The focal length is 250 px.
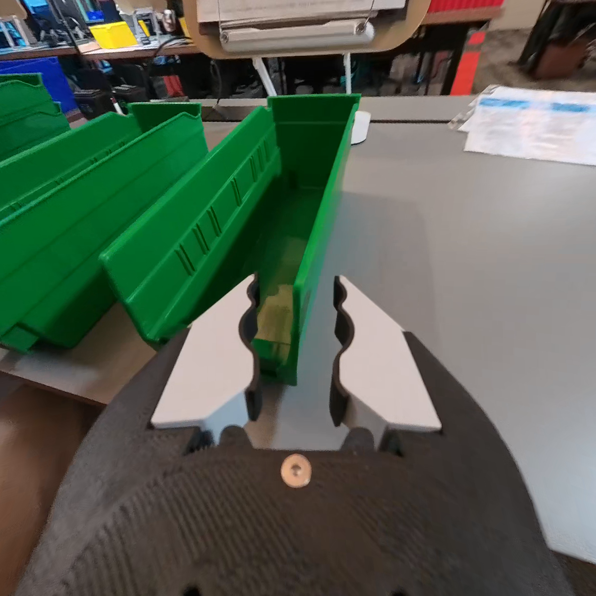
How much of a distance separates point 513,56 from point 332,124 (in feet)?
18.33

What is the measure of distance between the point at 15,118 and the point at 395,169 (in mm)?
493

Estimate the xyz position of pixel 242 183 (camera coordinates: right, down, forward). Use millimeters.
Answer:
(-53, -109, 237)

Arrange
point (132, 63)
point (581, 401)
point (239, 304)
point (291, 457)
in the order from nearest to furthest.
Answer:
1. point (291, 457)
2. point (239, 304)
3. point (581, 401)
4. point (132, 63)

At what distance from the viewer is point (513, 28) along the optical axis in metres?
4.63

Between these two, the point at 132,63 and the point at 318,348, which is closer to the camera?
the point at 318,348

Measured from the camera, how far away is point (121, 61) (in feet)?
5.63

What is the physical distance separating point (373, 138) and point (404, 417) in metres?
0.51

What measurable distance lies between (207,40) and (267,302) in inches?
16.88

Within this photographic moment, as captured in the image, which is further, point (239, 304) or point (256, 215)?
point (256, 215)

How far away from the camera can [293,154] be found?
0.32 meters

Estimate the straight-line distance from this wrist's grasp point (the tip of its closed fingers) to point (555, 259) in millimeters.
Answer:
257

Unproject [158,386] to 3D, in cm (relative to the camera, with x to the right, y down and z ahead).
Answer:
(-4.0, 2.5, 7.1)

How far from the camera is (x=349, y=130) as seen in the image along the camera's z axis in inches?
8.16

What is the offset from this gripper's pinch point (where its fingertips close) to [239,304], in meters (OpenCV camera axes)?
(-0.025, 0.017, -0.047)

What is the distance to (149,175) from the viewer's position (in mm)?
246

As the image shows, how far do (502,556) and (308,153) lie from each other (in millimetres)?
355

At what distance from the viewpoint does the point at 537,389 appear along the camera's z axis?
16.6 cm

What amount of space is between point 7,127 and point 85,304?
0.28 metres

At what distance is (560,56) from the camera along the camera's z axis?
108.48 inches

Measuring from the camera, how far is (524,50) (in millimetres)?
3297

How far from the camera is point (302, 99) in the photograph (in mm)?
277

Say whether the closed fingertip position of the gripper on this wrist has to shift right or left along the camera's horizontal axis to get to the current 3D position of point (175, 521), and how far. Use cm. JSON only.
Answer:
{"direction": "left", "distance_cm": 2.1}

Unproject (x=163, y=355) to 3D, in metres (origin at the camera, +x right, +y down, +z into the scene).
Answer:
(-0.043, 0.019, 0.081)

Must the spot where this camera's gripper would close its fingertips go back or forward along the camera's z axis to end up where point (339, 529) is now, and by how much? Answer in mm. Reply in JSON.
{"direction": "back", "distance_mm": 110}

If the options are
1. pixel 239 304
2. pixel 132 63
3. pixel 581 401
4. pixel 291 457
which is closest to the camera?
pixel 291 457

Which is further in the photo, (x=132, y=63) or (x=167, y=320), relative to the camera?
(x=132, y=63)
